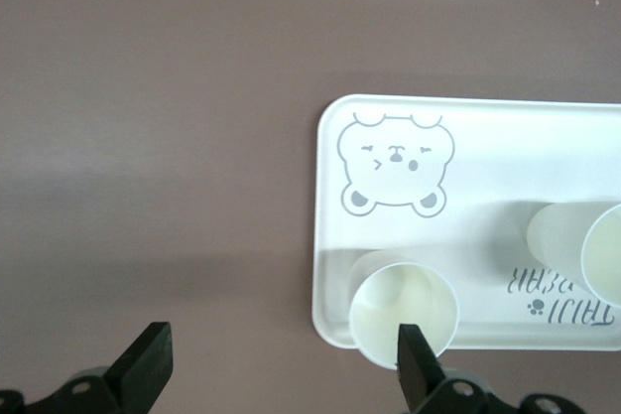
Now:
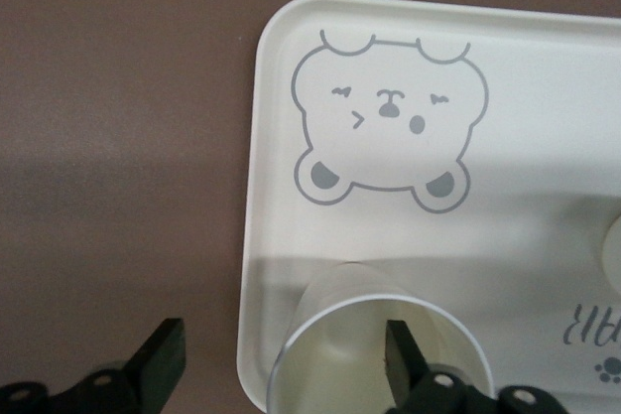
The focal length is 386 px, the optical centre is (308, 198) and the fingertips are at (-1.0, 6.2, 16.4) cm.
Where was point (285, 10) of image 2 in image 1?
[334, 104]
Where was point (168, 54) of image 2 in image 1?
[260, 130]
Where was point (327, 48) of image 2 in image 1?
[357, 122]
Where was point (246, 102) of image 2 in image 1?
[310, 157]
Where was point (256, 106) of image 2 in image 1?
[319, 160]
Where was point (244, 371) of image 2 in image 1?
[317, 320]
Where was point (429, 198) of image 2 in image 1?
[422, 209]
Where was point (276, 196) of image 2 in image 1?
[331, 212]
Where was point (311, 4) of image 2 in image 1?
[349, 100]
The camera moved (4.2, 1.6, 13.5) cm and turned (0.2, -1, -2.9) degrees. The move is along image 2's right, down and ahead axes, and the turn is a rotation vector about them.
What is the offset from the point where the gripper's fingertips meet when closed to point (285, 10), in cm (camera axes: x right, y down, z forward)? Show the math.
In image 1: (334, 104)
Lens distortion: small
Corrected for the turn = (334, 104) rotated by (-0.2, 1, 2.9) degrees = (345, 107)
Parallax in y = 107 - 10 = 97 px
Pixels from centre = 107 - 198 = -91 px
Depth = (focal length × move down - pixels from centre × move ahead) / parallax = (386 × 1.6 - (-91) × 13.5) / 97 = (617.6 - (-1228.5)) / 97 = 1846.1 / 97 = 19.0 cm
Right of the camera = (x - centre x) × depth / focal length = (285 - 308) × 19.0 / 386 = -1.1 cm
Down from the camera = (y - centre y) × depth / focal length = (10 - 198) × 19.0 / 386 = -9.3 cm
Offset = (right, down, depth) - fingertips = (-1.1, -9.3, 19.0) - (-1.0, 6.2, 16.4) = (-0.1, -15.5, 2.6) cm
Between the fingers? no
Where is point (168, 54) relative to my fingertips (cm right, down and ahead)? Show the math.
In image 1: (260, 130)
Lens distortion: small
Corrected for the turn = (260, 130) rotated by (-0.2, 1, 2.9) degrees = (270, 129)
Parallax in x = 270 - 168 = 102 px
Pixels from centre = 270 - 308 = -38 px
Depth = (focal length × move right - pixels from centre × move ahead) / parallax = (386 × 4.2 - (-38) × 13.5) / 102 = (1621.2 - (-513)) / 102 = 2134.2 / 102 = 20.9 cm
Right of the camera ≈ -7.7 cm
Down from the camera ≈ -7.9 cm
Offset = (right, down, depth) - fingertips = (-7.7, -7.9, 20.9) - (-1.0, 6.2, 16.4) = (-6.7, -14.1, 4.5) cm
Between the fingers? no
